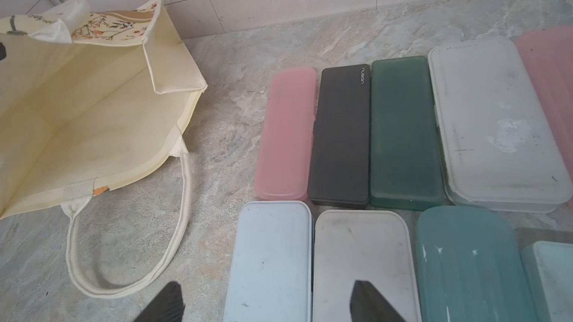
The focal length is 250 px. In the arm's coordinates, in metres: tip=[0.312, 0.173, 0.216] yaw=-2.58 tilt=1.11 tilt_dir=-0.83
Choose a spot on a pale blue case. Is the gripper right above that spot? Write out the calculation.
Pale blue case: at (267, 272)
Where the gripper would land: (333, 319)
Gap right in the picture ~ -0.063 m
Gap up in the picture ~ 0.041 m
Picture right, in the arm's axes = (cos(yaw), sin(yaw)) = (cos(-2.58), sin(-2.58)) = (-0.846, -0.533)
Picture up, in the arm's axes = (-sin(yaw), cos(yaw)) = (0.533, -0.846)
Move = gap right * picture right + gap up * picture up = -0.063 * (-0.846, -0.533) + 0.041 * (0.533, -0.846) = (0.075, -0.001) m
Goal = tip + move = (0.312, 0.173) + (0.075, -0.001) = (0.387, 0.172) m
Length of the move = sqrt(0.075**2 + (-0.001)**2) = 0.075 m
Lined up (within 0.02 m)? 0.075 >= 0.02, so no
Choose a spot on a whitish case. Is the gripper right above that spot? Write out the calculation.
Whitish case: at (357, 252)
Where the gripper would land: (333, 319)
Gap right in the picture ~ 0.032 m
Gap up in the picture ~ 0.052 m
Picture right, in the arm's axes = (cos(yaw), sin(yaw)) = (cos(-2.58), sin(-2.58)) = (-0.846, -0.533)
Picture up, in the arm's axes = (-sin(yaw), cos(yaw)) = (0.533, -0.846)
Move = gap right * picture right + gap up * picture up = 0.032 * (-0.846, -0.533) + 0.052 * (0.533, -0.846) = (0.001, -0.061) m
Goal = tip + move = (0.312, 0.173) + (0.001, -0.061) = (0.313, 0.112) m
Length of the move = sqrt(0.001**2 + (-0.061)**2) = 0.061 m
Lined up (within 0.02 m)? 0.061 >= 0.02, so no
